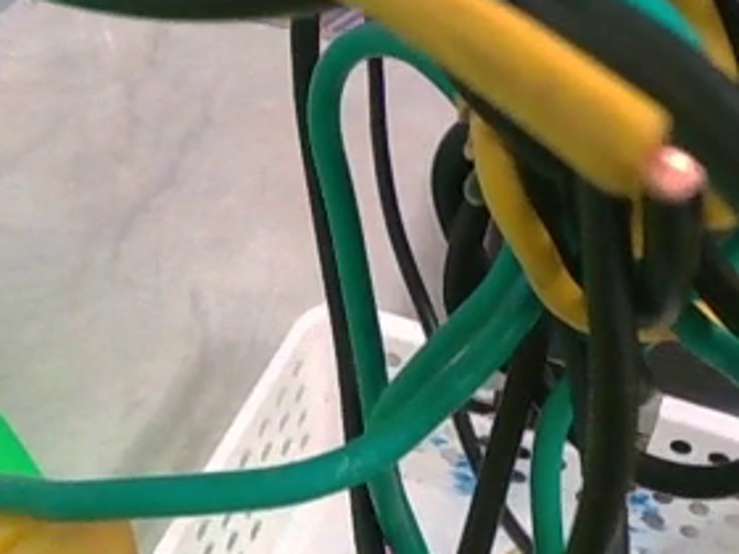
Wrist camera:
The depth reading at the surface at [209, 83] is 66.4 centimetres.
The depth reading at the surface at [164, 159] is 61.0 centimetres.
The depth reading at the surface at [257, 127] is 63.5 centimetres.
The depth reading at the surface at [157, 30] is 70.3 centimetres.
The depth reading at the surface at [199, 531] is 36.8 centimetres.
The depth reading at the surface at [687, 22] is 6.5 centimetres.
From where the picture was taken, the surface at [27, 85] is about 65.5 centimetres away.
